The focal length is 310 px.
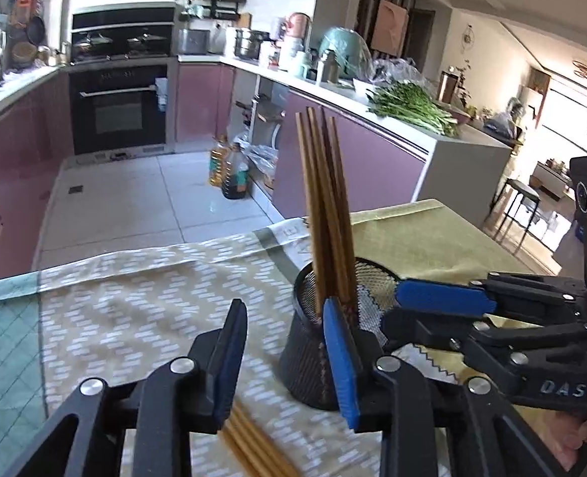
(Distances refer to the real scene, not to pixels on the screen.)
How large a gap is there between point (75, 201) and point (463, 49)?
211.77 inches

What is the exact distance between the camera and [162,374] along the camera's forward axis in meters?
0.07

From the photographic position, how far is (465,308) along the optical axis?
0.14m

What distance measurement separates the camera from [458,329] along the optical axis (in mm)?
130

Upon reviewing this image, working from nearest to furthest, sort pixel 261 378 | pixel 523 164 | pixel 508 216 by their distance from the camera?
pixel 261 378
pixel 508 216
pixel 523 164

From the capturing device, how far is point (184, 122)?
2.20 m

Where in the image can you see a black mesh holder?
(310, 346)

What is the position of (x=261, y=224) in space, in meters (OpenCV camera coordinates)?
(-0.182, -0.081, 1.740)

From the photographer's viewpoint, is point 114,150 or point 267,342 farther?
point 114,150

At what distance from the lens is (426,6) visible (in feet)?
10.37

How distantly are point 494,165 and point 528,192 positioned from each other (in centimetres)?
137.7

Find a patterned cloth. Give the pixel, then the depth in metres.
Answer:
(106, 305), 0.254 metres

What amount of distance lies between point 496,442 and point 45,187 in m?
2.01

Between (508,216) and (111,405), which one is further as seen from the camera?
(508,216)

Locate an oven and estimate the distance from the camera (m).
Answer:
[121, 110], 1.873 m

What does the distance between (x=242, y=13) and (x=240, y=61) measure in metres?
0.98

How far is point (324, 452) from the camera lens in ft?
0.63

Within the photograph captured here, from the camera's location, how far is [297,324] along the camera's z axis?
207 mm

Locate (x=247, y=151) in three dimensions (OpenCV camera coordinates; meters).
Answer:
(-0.276, -0.520, 1.784)

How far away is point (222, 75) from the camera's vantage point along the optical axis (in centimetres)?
206.7
